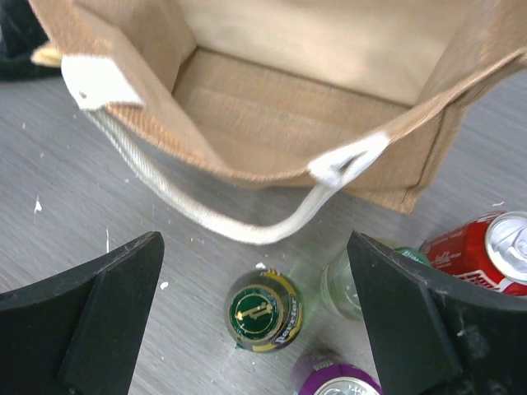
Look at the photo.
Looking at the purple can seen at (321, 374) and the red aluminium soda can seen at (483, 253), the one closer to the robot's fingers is the purple can.
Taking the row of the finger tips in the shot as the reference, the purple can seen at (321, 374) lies below it.
